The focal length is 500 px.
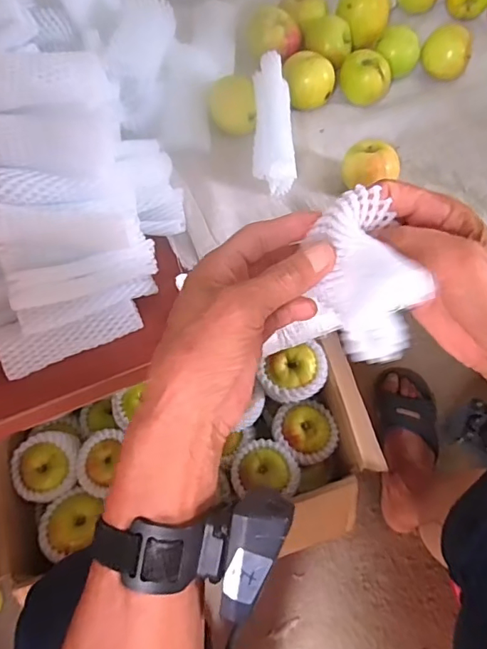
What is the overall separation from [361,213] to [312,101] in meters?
0.35

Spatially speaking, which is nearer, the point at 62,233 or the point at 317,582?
the point at 62,233

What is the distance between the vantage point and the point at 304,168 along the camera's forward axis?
1.833 ft

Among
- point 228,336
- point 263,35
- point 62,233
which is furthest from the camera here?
point 263,35

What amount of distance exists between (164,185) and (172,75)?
0.473 ft

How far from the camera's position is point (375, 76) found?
0.56 metres

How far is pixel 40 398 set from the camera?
0.47m

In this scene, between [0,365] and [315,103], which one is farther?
[315,103]

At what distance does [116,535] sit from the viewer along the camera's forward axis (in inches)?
10.64

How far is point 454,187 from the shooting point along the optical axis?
54.3 cm

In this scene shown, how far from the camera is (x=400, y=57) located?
0.60m

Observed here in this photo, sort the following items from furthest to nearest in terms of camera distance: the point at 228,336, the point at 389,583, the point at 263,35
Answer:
the point at 389,583 > the point at 263,35 > the point at 228,336

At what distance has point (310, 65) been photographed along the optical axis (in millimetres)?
570

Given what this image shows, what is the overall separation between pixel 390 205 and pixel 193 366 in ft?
0.52

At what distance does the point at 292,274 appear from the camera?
28.5 cm

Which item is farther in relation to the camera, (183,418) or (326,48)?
(326,48)

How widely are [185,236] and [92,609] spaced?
34.6 centimetres

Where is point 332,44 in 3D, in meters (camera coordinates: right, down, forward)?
(0.110, -0.344, 0.600)

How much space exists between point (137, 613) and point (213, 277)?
0.604ft

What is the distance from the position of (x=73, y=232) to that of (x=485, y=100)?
51.0 centimetres

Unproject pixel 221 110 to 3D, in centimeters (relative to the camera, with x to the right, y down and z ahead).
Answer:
(-2.5, -24.3, 56.3)

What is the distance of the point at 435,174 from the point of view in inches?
22.12

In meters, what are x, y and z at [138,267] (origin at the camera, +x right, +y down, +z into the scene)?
(-0.095, -0.052, 0.464)
